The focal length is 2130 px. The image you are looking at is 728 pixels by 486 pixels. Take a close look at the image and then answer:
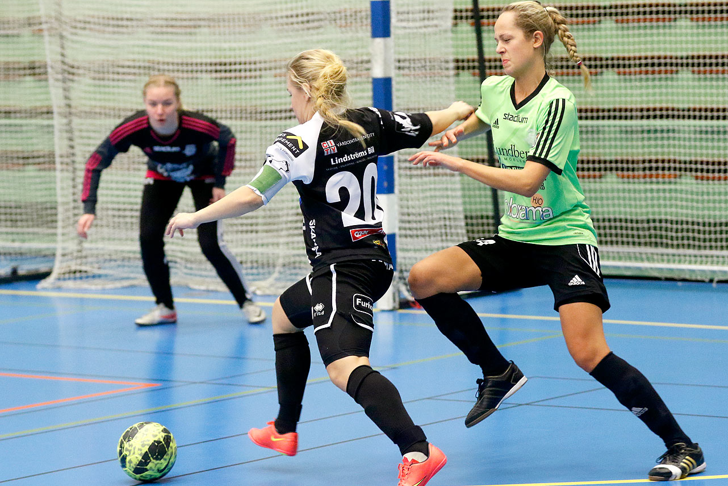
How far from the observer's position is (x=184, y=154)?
45.4 feet

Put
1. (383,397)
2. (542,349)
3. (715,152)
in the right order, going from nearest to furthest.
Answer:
(383,397) < (542,349) < (715,152)

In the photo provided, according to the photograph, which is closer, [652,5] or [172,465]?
[172,465]

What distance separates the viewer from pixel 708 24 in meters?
18.4

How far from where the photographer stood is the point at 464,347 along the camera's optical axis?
321 inches

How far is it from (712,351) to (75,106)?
8737mm

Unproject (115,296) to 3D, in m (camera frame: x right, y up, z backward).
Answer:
(-2.02, -0.43, -17.35)

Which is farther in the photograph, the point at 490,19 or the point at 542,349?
the point at 490,19

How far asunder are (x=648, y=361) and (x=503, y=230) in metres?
3.56

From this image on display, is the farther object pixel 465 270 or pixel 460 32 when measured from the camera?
pixel 460 32

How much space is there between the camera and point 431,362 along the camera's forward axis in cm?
1156

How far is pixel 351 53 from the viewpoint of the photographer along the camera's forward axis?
17.7 metres

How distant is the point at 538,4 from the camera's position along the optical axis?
7.67 metres

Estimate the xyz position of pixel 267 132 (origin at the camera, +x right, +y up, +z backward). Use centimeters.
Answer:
(-83, 95, -1829)

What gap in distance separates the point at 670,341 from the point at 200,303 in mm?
5013

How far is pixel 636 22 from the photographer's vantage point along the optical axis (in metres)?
19.1

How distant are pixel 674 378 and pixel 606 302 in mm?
3196

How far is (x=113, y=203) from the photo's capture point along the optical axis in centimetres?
1943

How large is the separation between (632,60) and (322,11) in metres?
3.37

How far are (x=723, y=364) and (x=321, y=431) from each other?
325 centimetres

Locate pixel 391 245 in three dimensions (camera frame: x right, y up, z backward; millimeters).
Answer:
(193, -20, -14908)

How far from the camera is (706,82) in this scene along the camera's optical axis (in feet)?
60.7

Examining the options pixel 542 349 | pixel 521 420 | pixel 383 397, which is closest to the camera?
pixel 383 397
